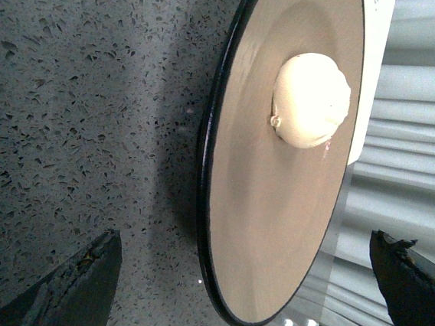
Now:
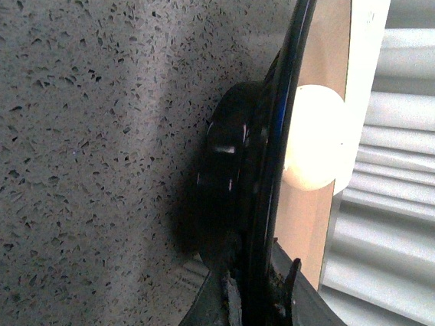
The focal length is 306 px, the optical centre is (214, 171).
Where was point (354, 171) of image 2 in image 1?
[365, 144]
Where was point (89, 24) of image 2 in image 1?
[124, 7]
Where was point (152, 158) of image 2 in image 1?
[176, 123]
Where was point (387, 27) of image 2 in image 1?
out of view
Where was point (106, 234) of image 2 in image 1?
[141, 186]
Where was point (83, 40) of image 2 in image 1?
[120, 21]
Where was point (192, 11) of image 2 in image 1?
out of view
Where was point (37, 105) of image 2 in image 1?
[88, 75]
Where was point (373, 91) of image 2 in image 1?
[384, 64]
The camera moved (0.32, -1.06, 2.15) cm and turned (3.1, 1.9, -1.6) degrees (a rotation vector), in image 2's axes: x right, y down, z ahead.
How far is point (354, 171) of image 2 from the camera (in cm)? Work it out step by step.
Match in image 1: (365, 144)
Lens distortion: small
Without the rotation = (365, 144) rotated by (-3.1, -1.9, 1.6) degrees = (353, 165)
Disparity in y = 165 - 171 = -6 px, too small to triangulate
Depth: about 59.3 cm
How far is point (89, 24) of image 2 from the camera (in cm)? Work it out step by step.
Match in image 1: (124, 7)
Lens distortion: small
Without the rotation = (124, 7) rotated by (-3.1, -1.9, 1.6) degrees = (120, 24)
Disparity in x = 120 - 89 = 31 px
Pixels from centre = 120 - 214 = -94 px
Depth = (focal length * move right - pixels from centre * move ahead) / disparity = (306 * 0.32 - (-94) * 2.15) / 31 = (97.92 - (-202.1)) / 31 = 300.02 / 31 = 9.7 cm
